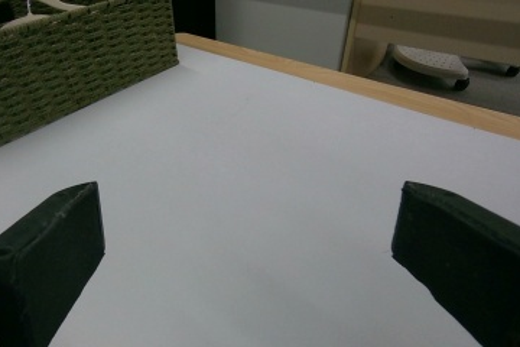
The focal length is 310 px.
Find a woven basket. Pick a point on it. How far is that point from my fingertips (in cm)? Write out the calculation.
Where the fingertips would meet: pixel (243, 197), depth: about 11.2 cm
Woven basket: pixel (2, 81), depth: about 35.5 cm
Ahead = object depth - fingertip depth = 35.5 - 11.2 = 24.3 cm
Right of the fingertips: about -25.6 cm
Down from the fingertips: about -11.4 cm
Total distance = sqrt(ahead^2 + right^2 + down^2) = sqrt(24.3^2 + (-25.6)^2 + (-11.4)^2) = 37.1 cm
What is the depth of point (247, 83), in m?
0.463
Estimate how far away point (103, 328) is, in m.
0.210
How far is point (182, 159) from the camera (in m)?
0.340
